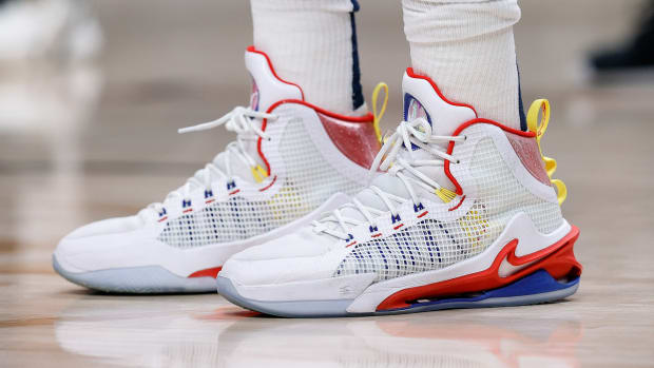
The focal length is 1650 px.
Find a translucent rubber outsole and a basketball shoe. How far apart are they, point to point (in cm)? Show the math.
Translucent rubber outsole: pixel (483, 298), depth ≈ 146.6 cm
Basketball shoe: pixel (426, 227), depth ≈ 145.2 cm
Offset in the image plane ≈ 8.2 cm
Depth offset = 146.6 - 145.2 = 1.4 cm
Total distance = √(offset in the image plane² + depth offset²) = √(8.2² + 1.4²) = 8.3 cm
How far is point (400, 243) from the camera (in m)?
1.446
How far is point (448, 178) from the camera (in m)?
1.456
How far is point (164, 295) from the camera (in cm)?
157.5
